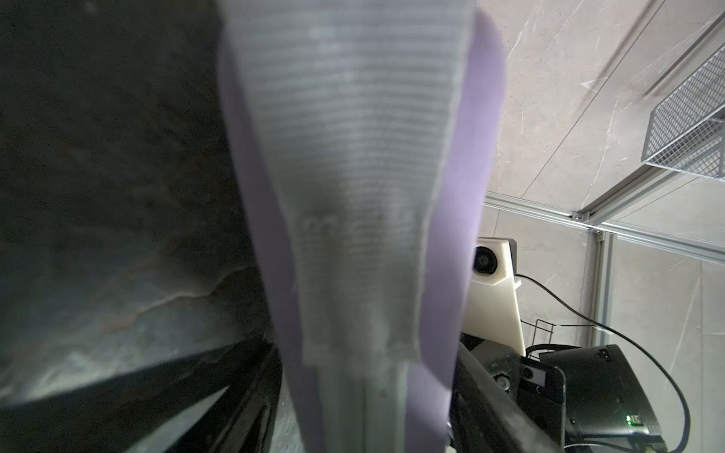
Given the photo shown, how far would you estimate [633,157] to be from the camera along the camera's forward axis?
0.528m

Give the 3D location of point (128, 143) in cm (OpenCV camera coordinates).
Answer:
(-3.8, -1.1, 4.1)

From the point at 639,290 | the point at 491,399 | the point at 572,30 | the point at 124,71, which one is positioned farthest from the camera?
the point at 639,290

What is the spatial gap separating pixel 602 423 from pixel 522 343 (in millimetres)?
101

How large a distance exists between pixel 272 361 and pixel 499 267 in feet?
0.494

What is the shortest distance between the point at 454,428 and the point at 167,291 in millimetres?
91

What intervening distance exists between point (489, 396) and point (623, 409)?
0.217 metres

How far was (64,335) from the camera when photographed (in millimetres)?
41

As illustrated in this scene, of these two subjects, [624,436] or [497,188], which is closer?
[624,436]

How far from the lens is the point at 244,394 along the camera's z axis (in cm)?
6.7

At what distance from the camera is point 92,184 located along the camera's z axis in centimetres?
3.9

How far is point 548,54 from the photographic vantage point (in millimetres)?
414

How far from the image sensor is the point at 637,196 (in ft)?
1.885

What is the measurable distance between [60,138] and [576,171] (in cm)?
82.6

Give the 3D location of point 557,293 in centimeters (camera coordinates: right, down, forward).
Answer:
(57.4, 21.2, 74.3)

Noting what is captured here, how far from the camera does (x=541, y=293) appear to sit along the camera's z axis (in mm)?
753

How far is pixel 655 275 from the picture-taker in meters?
0.696

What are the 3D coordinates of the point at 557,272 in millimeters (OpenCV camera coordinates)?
(588, 158, 760)

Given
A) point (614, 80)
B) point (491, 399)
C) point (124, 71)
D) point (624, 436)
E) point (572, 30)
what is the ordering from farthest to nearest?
point (614, 80), point (572, 30), point (624, 436), point (491, 399), point (124, 71)

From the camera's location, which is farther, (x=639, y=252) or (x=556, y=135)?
(x=639, y=252)

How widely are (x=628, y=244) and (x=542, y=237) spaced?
0.705 ft

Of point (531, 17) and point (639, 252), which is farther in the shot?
point (639, 252)

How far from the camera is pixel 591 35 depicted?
37.3 centimetres
